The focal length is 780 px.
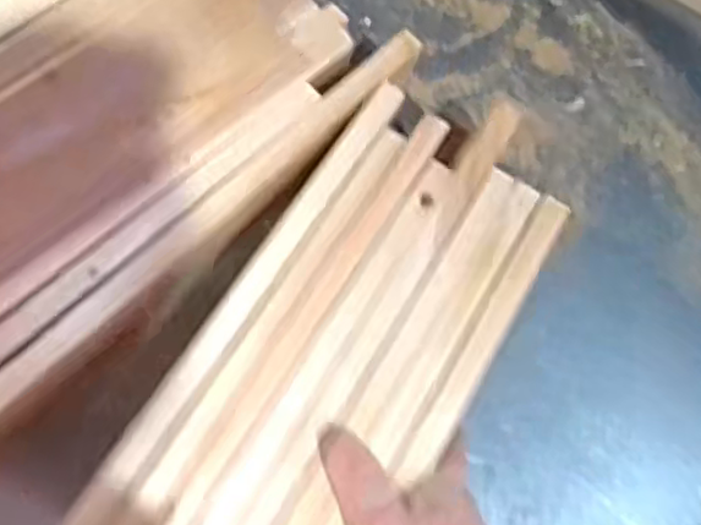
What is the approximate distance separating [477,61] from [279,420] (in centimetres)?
35.5

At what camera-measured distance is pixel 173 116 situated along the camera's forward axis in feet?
1.659

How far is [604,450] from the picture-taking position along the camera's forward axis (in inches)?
24.05

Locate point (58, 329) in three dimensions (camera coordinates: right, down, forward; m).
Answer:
(-0.186, 0.042, 0.484)

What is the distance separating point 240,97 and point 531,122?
0.261 meters

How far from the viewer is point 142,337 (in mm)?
570

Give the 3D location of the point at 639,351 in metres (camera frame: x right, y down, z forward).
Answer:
(0.205, 0.058, 0.630)

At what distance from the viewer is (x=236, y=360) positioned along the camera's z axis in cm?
49.7

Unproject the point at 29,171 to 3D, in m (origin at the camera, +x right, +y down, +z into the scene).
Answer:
(-0.207, -0.058, 0.475)

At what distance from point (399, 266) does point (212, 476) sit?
0.571ft

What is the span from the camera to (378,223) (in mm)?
531

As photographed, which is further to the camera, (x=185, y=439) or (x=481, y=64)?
(x=481, y=64)

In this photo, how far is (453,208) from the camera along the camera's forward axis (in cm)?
54.1

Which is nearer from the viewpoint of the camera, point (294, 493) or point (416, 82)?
point (294, 493)

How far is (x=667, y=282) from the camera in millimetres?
643

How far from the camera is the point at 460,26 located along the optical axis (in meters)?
0.674

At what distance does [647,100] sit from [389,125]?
0.254 metres

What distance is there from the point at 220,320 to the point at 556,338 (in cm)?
25.9

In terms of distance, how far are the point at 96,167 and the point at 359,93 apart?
19.4 centimetres

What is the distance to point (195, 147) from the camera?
0.519 meters

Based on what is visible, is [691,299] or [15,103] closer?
[15,103]
